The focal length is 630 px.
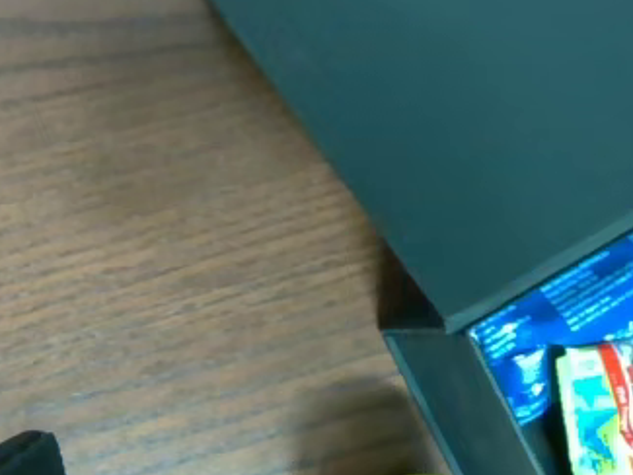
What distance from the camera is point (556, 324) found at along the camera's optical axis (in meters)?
0.230

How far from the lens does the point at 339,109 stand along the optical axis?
21.8cm

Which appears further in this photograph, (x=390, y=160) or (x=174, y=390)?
(x=174, y=390)

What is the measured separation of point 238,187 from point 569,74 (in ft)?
0.444

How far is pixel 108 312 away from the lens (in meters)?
0.247

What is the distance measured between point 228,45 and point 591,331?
0.186m

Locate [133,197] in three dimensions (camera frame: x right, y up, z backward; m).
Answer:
(-0.072, 0.016, -0.254)

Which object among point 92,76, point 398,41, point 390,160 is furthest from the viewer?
point 92,76

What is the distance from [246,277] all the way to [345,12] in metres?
0.111

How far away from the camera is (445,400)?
0.233 meters

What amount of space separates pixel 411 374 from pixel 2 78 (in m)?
0.199

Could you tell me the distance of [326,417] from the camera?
0.839 feet

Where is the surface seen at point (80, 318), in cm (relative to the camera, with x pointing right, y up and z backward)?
(-8.9, -3.1, -24.5)

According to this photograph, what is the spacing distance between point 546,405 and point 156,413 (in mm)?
146

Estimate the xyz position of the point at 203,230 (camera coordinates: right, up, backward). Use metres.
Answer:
(-0.045, 0.003, -0.257)

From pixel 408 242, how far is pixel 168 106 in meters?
0.126

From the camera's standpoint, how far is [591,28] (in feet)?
0.792

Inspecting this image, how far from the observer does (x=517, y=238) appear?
0.623ft

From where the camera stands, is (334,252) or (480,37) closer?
(480,37)

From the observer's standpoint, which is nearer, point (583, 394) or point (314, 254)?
point (583, 394)

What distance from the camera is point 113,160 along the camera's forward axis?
0.255 metres

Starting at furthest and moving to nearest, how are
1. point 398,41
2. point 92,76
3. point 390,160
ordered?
point 92,76
point 398,41
point 390,160

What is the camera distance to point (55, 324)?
0.243m
